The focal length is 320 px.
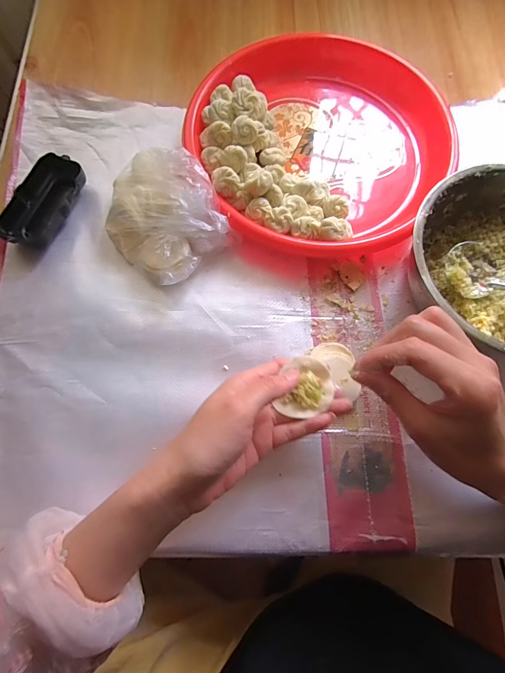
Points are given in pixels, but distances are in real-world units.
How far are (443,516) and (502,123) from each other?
18.51 inches

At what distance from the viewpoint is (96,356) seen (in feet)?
1.025

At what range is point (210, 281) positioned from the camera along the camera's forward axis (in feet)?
1.122

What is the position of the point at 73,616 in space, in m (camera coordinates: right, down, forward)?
(-0.102, 0.159, 0.182)

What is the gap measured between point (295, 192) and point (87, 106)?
287 millimetres

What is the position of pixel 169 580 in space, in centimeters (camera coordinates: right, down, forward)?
(-10.3, 30.3, 39.8)

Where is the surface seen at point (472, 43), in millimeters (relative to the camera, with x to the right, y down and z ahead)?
(309, -413, 451)

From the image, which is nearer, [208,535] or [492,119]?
[208,535]

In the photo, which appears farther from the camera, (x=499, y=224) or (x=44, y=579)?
(x=499, y=224)

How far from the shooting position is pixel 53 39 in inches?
17.18

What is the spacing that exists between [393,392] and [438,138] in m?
0.323

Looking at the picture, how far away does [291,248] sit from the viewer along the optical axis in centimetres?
32.5

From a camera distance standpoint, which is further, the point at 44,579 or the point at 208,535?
the point at 208,535

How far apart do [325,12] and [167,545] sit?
694 mm

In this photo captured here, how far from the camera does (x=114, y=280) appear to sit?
0.338 metres

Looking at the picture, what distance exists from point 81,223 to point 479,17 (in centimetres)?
63.0

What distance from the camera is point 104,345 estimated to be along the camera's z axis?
1.036ft

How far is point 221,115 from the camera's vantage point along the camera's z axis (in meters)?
0.351

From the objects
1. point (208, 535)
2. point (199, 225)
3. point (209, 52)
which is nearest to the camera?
point (208, 535)

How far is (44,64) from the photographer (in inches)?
16.71

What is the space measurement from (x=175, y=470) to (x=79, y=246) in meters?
0.273

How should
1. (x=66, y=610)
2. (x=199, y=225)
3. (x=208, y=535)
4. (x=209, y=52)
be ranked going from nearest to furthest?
(x=66, y=610) < (x=208, y=535) < (x=199, y=225) < (x=209, y=52)

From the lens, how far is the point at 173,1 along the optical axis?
0.468 meters
